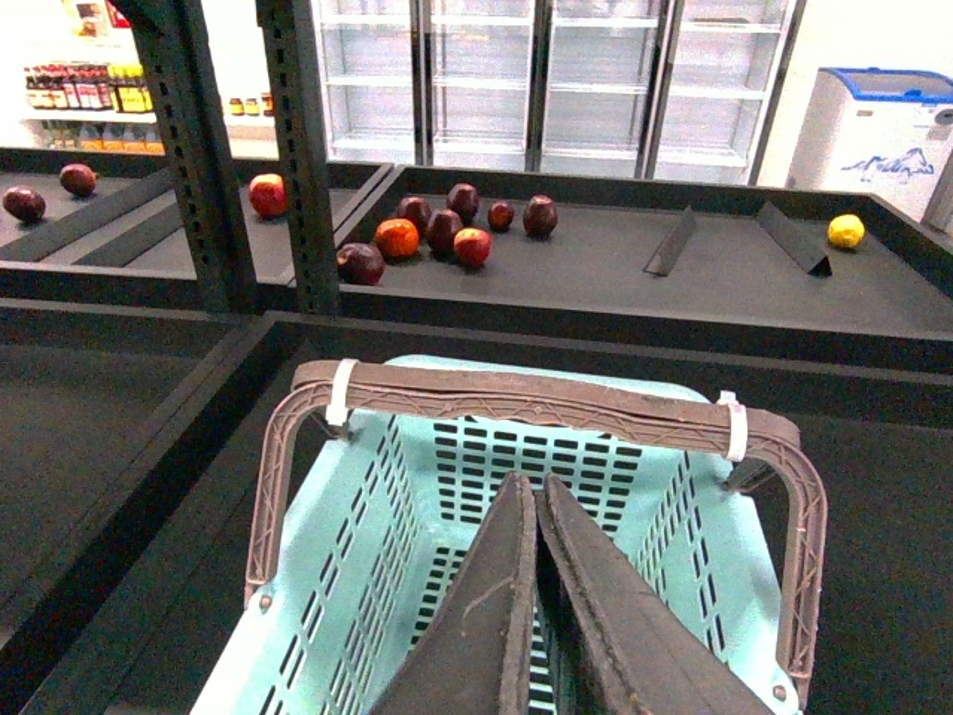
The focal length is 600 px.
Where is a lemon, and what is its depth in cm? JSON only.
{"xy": [848, 230], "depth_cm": 126.2}
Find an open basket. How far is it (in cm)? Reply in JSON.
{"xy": [344, 583], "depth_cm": 41.2}
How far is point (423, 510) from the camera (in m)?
0.59
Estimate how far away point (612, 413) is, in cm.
29.2
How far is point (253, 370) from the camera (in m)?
0.77
